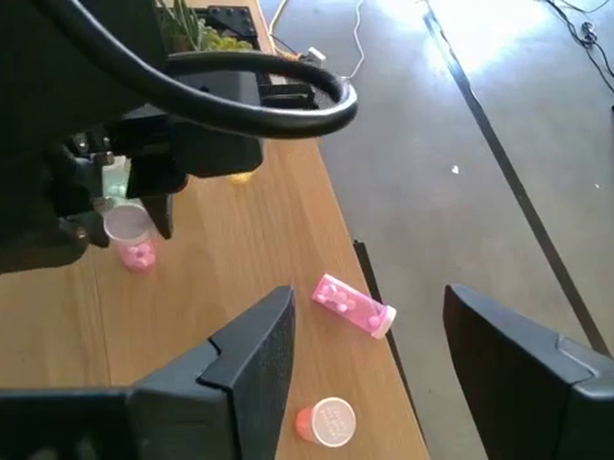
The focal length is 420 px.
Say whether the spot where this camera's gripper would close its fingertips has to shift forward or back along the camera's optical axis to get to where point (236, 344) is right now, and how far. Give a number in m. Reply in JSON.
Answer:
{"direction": "back", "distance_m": 0.036}

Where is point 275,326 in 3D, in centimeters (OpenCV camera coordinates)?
(-0.6, 1.9, 8.0)

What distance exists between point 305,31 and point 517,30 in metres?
1.34

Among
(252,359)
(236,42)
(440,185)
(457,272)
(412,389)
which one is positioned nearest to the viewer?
(252,359)

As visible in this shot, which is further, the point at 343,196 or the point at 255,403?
the point at 343,196

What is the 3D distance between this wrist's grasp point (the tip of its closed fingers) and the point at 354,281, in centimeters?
23.8

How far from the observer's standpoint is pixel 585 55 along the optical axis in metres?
2.39

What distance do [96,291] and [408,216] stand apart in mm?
1314

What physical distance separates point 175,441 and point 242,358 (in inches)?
0.96

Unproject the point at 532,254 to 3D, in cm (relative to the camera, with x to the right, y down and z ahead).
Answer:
(94.5, 10.5, 166.1)

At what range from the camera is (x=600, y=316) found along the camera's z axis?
63.54 inches

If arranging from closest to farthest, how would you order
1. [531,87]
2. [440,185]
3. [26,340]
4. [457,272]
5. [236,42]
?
[26,340] < [236,42] < [457,272] < [440,185] < [531,87]

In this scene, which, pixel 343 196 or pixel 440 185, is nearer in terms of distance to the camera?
pixel 343 196

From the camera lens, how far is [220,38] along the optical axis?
0.51m

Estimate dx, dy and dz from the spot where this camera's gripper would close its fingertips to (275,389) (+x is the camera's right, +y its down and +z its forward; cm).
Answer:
(-2.5, 1.3, -2.5)

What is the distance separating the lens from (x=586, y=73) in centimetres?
230.7

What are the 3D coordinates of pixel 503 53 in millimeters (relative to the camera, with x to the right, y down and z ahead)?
(1080, -975, 2190)

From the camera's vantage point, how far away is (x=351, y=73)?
184.3cm

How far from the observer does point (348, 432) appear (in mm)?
236

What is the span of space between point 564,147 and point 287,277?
2.17m

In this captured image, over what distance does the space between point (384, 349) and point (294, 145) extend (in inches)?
7.78

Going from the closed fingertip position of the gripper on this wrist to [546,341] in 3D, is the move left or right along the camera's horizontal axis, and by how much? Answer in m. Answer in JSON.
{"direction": "right", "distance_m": 0.024}

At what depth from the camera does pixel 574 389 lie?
5.6 centimetres

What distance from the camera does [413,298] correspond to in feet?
4.76

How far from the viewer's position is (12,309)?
1.354 feet

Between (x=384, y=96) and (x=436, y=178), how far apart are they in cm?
44.9
